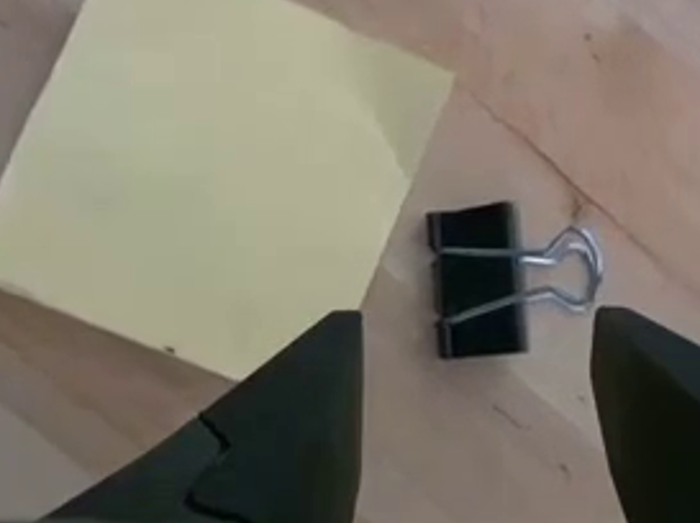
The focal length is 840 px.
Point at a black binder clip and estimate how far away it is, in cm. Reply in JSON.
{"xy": [475, 239], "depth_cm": 18.3}
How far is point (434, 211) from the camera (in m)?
0.189
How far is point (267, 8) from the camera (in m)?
0.174
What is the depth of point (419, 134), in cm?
17.9
